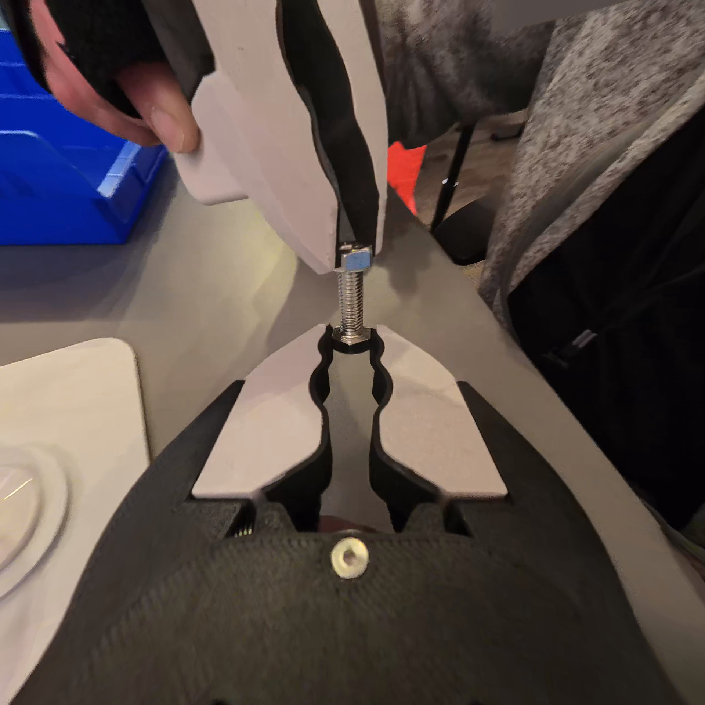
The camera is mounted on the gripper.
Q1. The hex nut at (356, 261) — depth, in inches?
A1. 4in

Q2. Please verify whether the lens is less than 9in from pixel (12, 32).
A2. yes

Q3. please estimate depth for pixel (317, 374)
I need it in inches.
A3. 4in

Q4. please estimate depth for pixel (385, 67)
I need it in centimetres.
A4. 25cm

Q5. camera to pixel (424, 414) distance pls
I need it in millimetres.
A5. 81mm

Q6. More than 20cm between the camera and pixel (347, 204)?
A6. no

